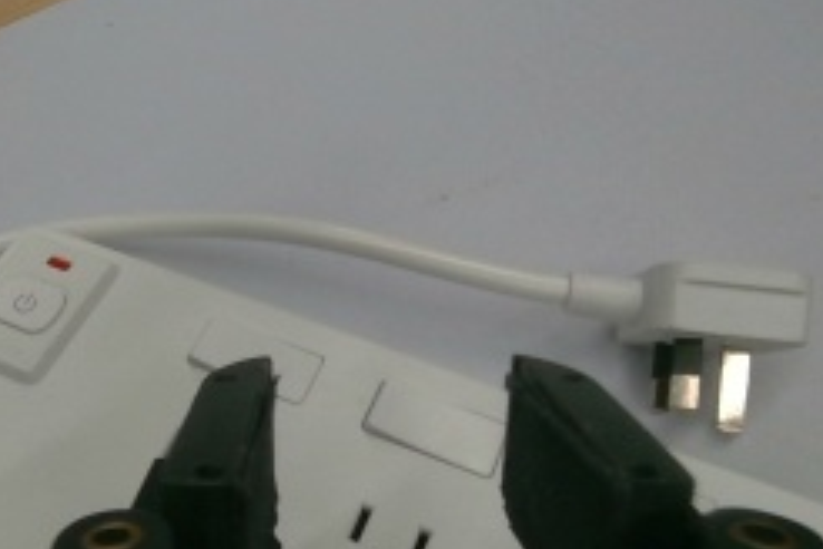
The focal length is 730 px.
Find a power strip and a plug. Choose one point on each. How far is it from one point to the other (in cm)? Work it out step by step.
Power strip: pixel (11, 436), depth: about 16.1 cm
Plug: pixel (730, 306), depth: about 16.3 cm
Difference across the image: about 16.4 cm
Depth difference = 16.3 - 16.1 = 0.2 cm
Distance = sqrt(difference across the image^2 + depth difference^2) = sqrt(16.4^2 + 0.2^2) = 16.4 cm
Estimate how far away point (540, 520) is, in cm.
9.1
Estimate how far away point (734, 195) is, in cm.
22.3
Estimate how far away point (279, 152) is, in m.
0.238
